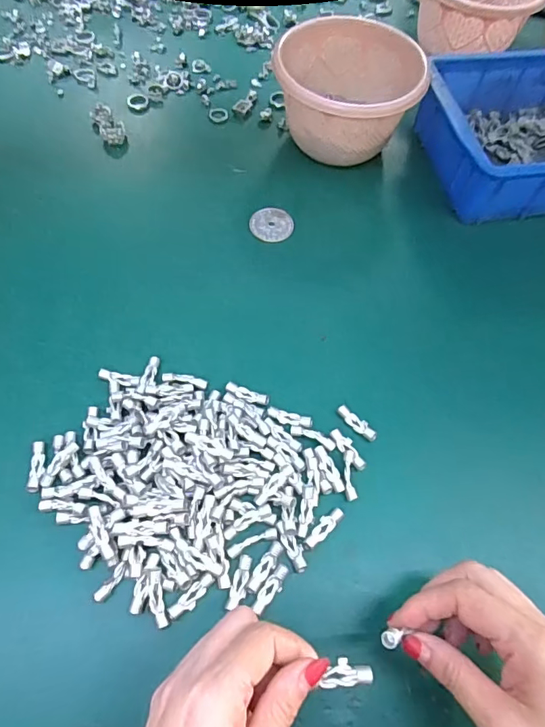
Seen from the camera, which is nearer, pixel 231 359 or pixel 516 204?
pixel 231 359

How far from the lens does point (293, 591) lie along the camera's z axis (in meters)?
0.310

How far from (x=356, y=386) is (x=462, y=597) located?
7.03 inches

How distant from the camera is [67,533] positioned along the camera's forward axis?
12.59 inches

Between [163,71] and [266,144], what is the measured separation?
6.76 inches

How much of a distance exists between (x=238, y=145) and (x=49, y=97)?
0.228m

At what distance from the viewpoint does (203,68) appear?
1.891ft

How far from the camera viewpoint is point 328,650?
298mm

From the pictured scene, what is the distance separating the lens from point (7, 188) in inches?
18.58

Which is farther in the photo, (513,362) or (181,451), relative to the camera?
(513,362)

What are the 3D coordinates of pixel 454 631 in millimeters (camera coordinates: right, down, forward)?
(106, 155, 273)

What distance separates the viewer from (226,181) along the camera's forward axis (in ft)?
1.603

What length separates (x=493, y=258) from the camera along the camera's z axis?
47.8cm

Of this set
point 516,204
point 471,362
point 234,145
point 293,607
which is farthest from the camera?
point 234,145

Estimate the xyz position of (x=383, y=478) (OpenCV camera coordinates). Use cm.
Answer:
(8.3, 8.5, 35.2)

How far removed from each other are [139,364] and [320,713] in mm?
270

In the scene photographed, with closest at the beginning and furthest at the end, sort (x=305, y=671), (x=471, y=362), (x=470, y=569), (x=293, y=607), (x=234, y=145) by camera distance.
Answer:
(x=305, y=671), (x=470, y=569), (x=293, y=607), (x=471, y=362), (x=234, y=145)

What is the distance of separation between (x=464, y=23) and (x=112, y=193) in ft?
1.439

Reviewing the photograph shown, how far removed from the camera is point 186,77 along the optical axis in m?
0.563

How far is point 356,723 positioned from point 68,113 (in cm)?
61.8

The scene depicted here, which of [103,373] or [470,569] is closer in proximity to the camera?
[470,569]

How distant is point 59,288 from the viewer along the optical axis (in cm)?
41.7

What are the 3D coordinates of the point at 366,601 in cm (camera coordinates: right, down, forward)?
(6.2, 15.7, 31.1)
